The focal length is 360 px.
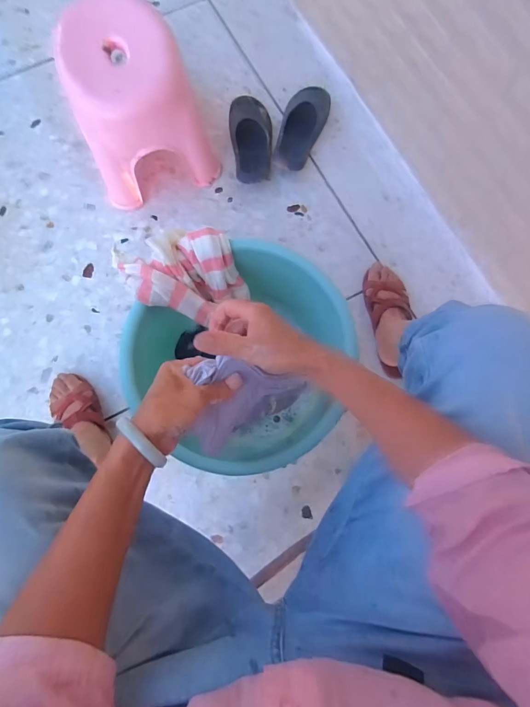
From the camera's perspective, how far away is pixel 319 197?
34.13 inches

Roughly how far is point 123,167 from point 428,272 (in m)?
0.71

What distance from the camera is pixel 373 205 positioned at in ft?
2.88

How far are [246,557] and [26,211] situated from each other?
0.92 m

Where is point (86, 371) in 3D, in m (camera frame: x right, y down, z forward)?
(-0.386, 0.039, 0.777)

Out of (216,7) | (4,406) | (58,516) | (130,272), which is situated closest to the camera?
(58,516)

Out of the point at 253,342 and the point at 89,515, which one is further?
the point at 253,342

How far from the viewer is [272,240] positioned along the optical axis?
0.85 m

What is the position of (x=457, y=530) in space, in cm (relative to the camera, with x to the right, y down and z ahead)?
(15.2, 13.9, 28.3)

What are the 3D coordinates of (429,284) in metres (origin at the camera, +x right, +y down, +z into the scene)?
(0.382, -0.161, 0.838)

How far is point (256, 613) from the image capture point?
0.36 metres

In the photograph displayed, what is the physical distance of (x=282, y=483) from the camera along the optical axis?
29.44 inches

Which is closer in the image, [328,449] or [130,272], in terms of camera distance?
[130,272]

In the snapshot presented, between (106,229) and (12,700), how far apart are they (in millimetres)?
824

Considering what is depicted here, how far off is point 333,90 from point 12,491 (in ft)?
3.54

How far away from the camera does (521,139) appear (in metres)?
0.61

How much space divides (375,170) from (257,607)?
92.7cm

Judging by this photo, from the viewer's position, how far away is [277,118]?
892mm

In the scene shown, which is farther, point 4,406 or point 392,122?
point 392,122

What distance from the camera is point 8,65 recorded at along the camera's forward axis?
934mm

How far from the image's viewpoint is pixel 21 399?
2.540ft

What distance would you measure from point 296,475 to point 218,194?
0.67m

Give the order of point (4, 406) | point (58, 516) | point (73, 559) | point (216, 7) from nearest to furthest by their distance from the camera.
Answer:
point (73, 559) → point (58, 516) → point (4, 406) → point (216, 7)
